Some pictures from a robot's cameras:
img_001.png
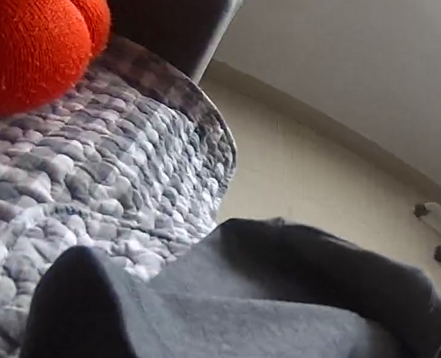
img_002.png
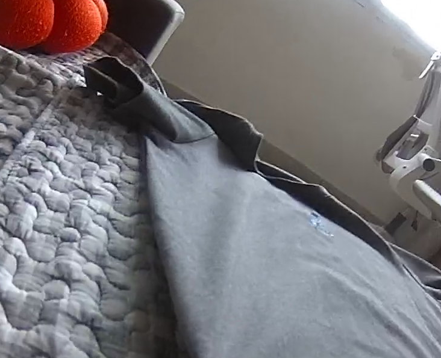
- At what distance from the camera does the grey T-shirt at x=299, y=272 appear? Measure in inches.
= 14.1
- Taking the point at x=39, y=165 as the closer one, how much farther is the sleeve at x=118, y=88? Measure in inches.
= 5.5
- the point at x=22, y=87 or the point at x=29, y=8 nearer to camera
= point at x=22, y=87
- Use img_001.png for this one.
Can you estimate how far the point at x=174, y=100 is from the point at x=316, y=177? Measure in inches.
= 46.5
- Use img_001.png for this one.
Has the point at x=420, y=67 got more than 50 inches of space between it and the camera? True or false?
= True
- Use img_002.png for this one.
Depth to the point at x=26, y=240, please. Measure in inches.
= 9.0
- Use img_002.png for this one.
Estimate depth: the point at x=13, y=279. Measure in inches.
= 7.8
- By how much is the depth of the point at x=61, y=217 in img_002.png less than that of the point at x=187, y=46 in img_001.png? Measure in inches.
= 8.5
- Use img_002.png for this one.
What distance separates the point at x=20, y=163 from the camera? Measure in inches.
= 11.4
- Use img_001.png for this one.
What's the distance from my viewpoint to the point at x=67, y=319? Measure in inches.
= 4.8
